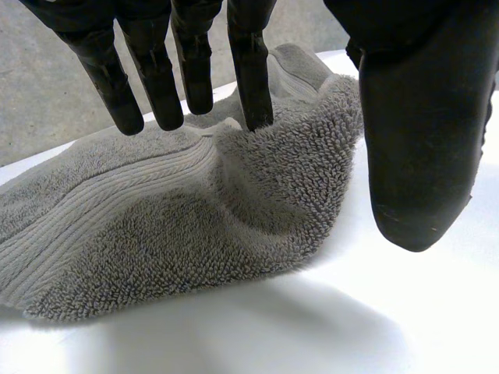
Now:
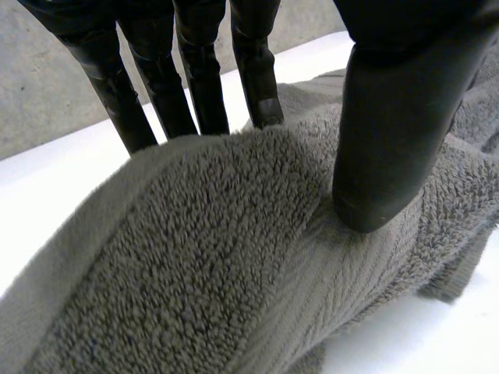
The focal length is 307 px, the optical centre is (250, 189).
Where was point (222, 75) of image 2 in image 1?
hidden
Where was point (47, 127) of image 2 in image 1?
[8, 148]
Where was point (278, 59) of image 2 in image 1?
hidden
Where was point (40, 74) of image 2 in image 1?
[1, 94]
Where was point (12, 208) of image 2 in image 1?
out of view
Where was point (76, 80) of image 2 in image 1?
[41, 100]
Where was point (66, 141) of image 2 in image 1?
[28, 162]
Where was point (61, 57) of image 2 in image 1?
[24, 76]
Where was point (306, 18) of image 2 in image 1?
[284, 39]
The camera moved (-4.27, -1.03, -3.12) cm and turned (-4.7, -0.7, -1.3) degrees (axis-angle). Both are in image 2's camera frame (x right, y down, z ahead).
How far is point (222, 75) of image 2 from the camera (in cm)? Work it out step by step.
In image 1: hidden, so can't triangulate
Depth ≈ 75.1 cm
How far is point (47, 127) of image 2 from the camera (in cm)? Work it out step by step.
In image 1: (8, 148)
Lens distortion: small
Without the rotation = (8, 148) rotated by (4.7, 0.7, 1.3) degrees = (12, 117)
Shift in x = 12 - 47 = -35 px
Pixels from centre = 12 - 250 = -238 px
Depth = (focal length × move right - pixels from centre × move ahead) / shift = (307 × (-4.27) - (-238) × (-3.12)) / (-35) = (-1310.89 - 742.56) / (-35) = -2053.45 / (-35) = 58.7 cm
